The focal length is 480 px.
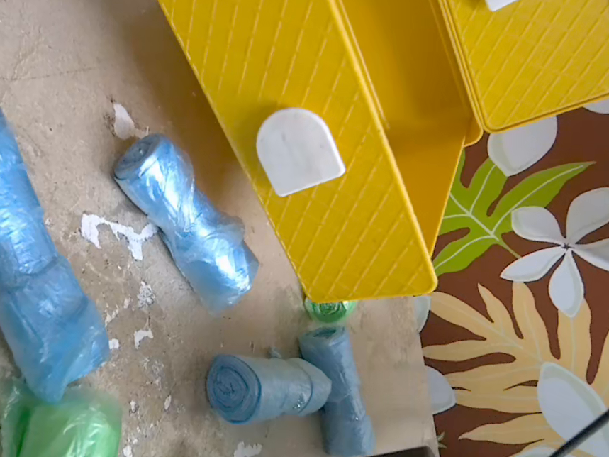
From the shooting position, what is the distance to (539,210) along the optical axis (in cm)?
77.3

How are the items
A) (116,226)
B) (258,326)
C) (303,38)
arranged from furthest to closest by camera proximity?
(258,326), (116,226), (303,38)

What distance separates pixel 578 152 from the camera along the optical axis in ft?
2.52

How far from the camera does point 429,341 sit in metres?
0.80

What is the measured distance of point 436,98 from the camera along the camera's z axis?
15.79 inches

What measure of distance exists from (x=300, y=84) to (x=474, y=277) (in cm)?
62.3

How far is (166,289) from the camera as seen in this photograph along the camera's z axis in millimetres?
275

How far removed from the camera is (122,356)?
0.23 m

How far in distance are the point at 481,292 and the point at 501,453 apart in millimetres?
207

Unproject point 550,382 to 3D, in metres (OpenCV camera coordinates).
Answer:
(0.302, 0.193, 0.728)

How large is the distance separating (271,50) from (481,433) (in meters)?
0.68

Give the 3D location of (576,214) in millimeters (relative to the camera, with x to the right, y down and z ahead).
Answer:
(327, -9, 754)

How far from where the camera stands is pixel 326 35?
21.3 centimetres

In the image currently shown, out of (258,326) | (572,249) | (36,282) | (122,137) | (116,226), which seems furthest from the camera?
(572,249)

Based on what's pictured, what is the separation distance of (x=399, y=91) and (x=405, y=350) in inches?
13.67

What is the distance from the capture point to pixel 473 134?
0.38 metres

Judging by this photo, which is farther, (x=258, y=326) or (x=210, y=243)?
(x=258, y=326)

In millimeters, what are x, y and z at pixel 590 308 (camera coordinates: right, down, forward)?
(337, 101, 726)

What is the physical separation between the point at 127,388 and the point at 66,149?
122mm

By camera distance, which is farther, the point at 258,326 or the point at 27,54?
the point at 258,326

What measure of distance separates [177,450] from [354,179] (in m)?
0.16

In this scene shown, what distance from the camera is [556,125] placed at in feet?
2.57

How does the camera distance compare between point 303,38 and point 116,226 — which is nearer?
point 303,38
